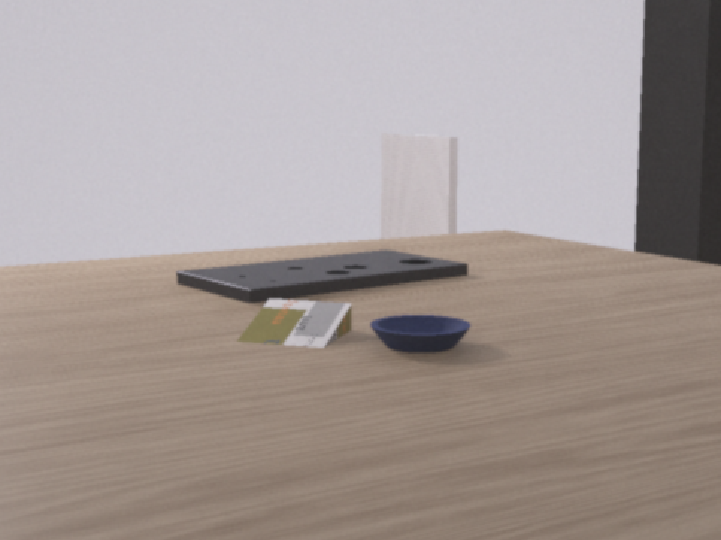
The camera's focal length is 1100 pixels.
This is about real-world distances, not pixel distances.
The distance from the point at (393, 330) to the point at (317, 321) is 4.9 cm.
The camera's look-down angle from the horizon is 9 degrees.
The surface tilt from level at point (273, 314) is 18 degrees.
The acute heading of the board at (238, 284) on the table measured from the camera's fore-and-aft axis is 52 degrees.
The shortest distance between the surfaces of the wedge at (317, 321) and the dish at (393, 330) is 2.4 cm.
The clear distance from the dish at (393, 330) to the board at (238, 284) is 15.1 cm.
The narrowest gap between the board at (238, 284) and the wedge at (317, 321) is 7.8 cm.
